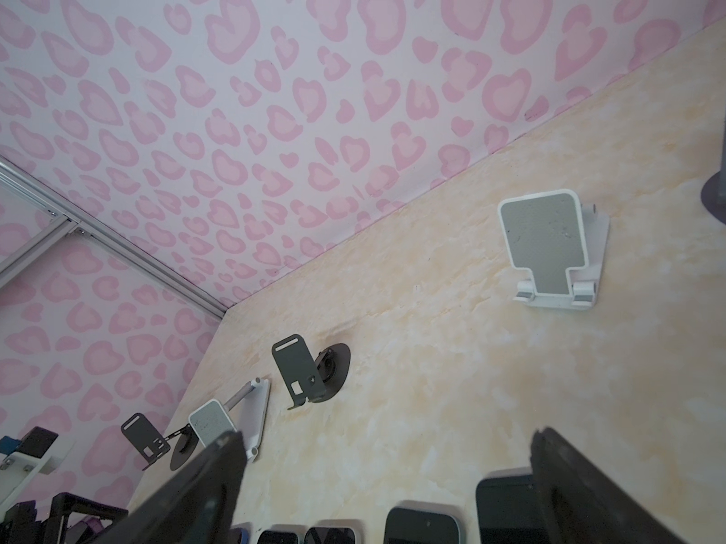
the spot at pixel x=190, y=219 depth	75.0 cm
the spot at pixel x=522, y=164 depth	43.0 cm
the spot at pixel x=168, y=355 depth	83.9 cm
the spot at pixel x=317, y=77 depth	50.2 cm
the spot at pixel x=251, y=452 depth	43.9 cm
